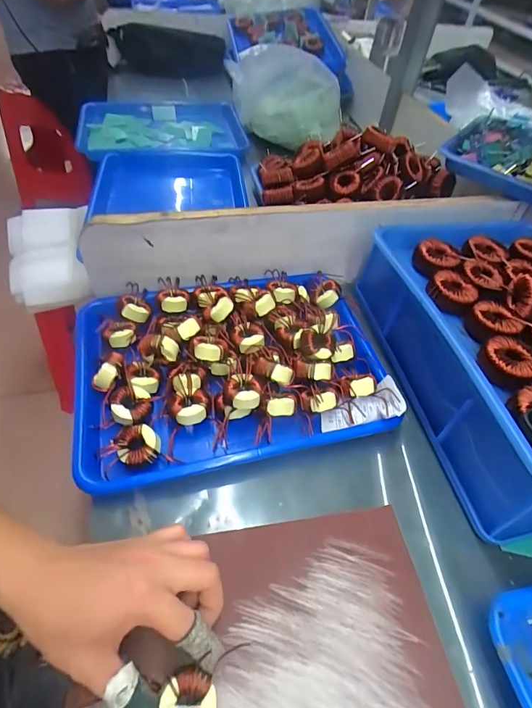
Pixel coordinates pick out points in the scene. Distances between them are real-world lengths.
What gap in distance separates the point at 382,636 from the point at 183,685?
0.504ft

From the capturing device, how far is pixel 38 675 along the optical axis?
1.193 feet

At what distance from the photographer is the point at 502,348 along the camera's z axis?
1.200 feet

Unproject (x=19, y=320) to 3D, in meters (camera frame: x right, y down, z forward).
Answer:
(-0.895, -0.124, 1.480)

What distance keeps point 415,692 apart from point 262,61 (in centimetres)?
87.6

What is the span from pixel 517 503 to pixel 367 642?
0.560 ft

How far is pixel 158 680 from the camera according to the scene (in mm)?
304

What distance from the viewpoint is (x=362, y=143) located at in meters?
0.585

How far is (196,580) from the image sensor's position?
0.309m

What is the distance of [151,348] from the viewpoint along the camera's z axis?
0.429 meters

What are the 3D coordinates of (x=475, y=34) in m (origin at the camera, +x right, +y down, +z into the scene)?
(0.630, -0.961, 1.179)

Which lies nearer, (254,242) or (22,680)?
(22,680)

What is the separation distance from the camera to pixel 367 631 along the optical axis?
0.327 m

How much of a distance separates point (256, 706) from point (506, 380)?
328 mm

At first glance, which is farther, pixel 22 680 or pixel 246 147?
pixel 246 147

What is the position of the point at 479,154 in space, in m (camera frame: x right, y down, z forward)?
(0.294, -0.275, 0.546)

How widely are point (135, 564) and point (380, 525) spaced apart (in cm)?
21.7

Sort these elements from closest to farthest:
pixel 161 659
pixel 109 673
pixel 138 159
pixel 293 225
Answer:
1. pixel 109 673
2. pixel 161 659
3. pixel 293 225
4. pixel 138 159

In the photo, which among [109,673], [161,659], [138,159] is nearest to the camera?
[109,673]

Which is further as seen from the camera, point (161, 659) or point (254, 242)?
point (254, 242)

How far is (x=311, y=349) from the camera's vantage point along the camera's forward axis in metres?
0.435

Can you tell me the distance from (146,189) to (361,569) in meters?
0.715

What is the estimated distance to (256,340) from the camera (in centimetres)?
45.6
